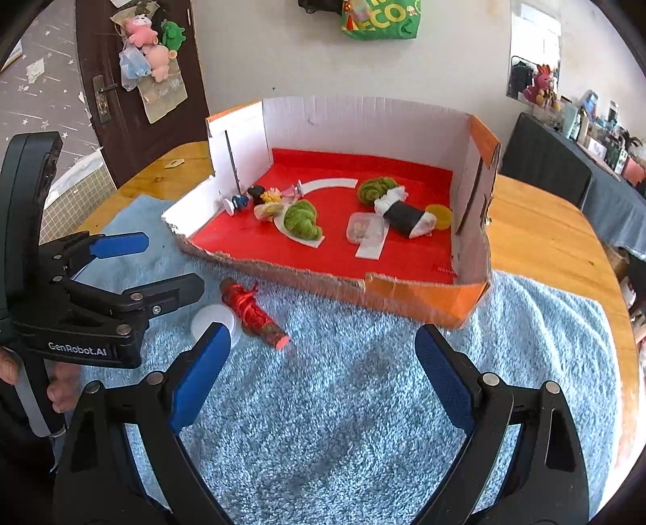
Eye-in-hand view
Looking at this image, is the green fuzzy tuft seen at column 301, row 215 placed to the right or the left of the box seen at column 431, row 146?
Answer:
Left.
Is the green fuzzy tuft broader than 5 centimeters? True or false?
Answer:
False.
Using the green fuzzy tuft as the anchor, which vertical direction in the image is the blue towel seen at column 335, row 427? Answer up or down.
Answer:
Down.
